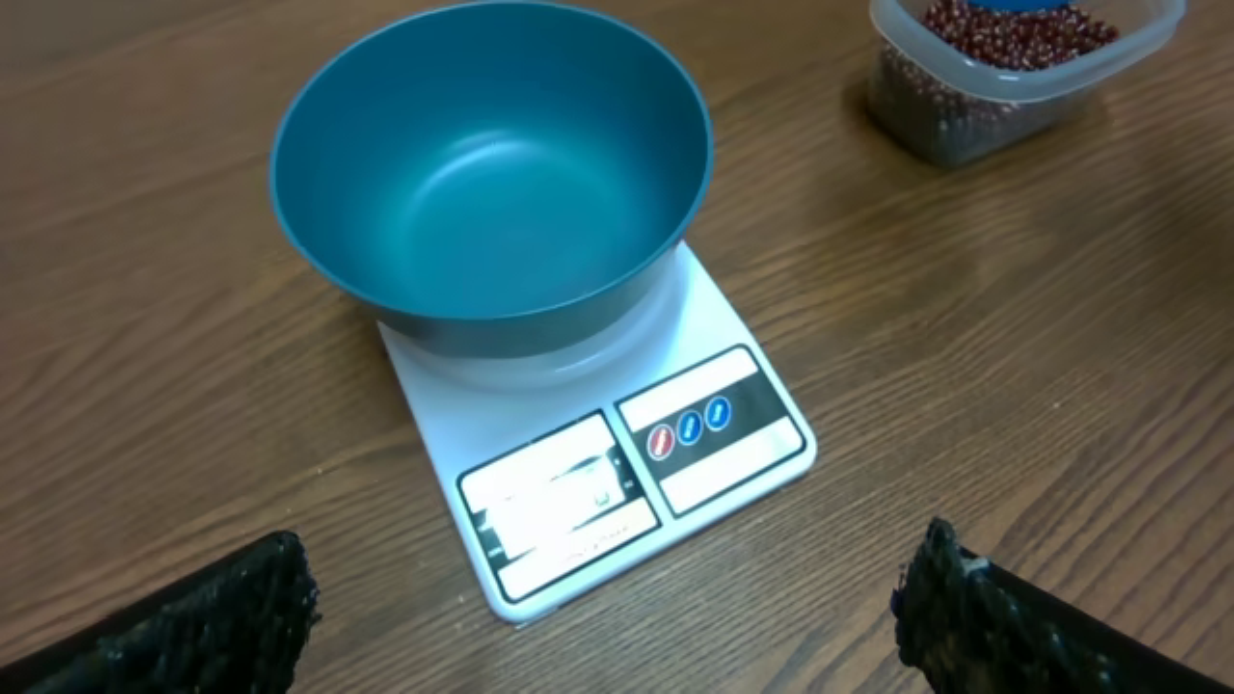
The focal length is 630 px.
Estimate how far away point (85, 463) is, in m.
0.278
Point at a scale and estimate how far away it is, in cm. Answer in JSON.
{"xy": [606, 442], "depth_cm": 26.5}
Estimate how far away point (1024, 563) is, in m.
0.261
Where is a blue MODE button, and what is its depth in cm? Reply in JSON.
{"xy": [718, 417], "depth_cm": 27.2}
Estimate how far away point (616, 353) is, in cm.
27.2
